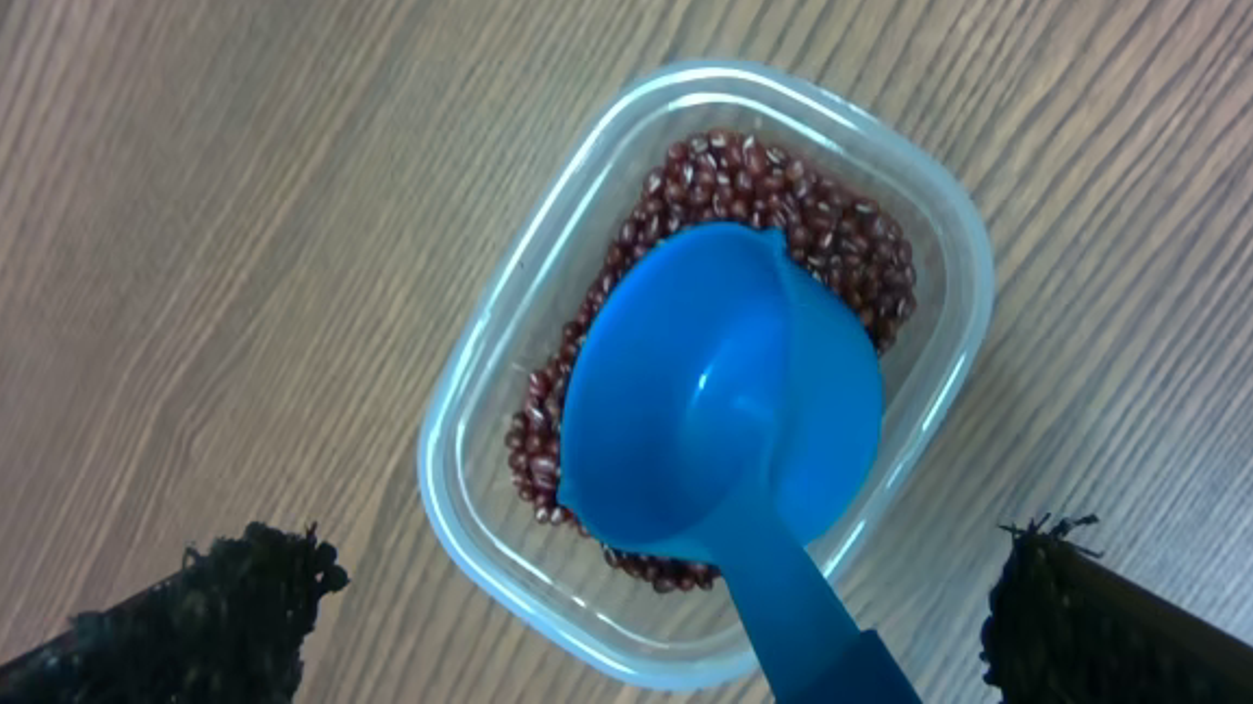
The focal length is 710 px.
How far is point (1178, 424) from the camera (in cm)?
22.7
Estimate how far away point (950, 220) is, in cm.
17.4
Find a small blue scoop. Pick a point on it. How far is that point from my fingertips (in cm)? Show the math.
Where the fingertips would meet: pixel (661, 568), depth ≈ 9.5 cm
Small blue scoop: pixel (724, 390), depth ≈ 17.7 cm
Ahead = object depth - fingertip depth = 17.7 - 9.5 = 8.2 cm
Right of the fingertips ≈ 1.6 cm
Down from the fingertips ≈ -1.5 cm
Total distance = sqrt(ahead^2 + right^2 + down^2) = sqrt(8.2^2 + 1.6^2 + (-1.5)^2) = 8.5 cm
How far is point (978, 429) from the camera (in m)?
0.237
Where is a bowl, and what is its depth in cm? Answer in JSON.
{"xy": [665, 642], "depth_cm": 19.1}
